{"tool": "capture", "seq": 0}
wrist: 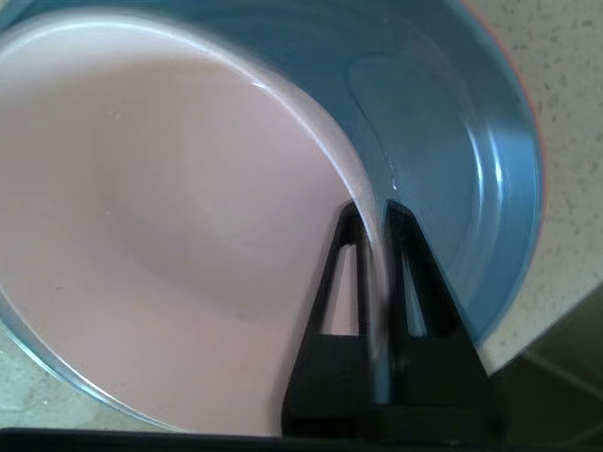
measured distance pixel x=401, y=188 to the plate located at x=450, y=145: 3 centimetres
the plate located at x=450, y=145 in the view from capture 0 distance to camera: 17 centimetres
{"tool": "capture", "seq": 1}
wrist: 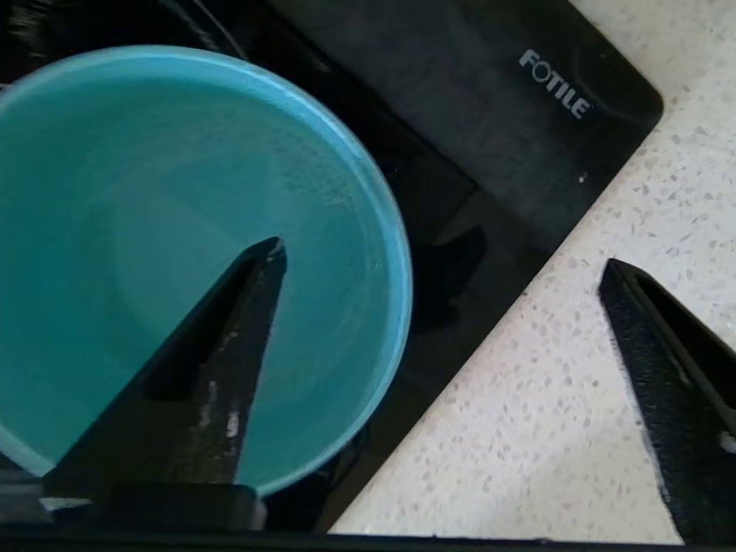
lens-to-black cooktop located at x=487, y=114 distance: 18 centimetres
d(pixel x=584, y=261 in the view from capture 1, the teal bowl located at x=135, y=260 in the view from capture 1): 17 centimetres
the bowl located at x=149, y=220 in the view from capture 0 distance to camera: 19 centimetres
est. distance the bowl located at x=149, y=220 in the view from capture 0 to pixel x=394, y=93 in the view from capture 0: 12 centimetres
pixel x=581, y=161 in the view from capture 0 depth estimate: 17 centimetres
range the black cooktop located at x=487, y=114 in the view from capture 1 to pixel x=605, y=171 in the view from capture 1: 5 centimetres
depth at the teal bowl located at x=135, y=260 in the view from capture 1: 17 centimetres
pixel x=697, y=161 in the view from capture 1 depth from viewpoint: 19 centimetres
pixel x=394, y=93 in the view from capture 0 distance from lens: 16 centimetres
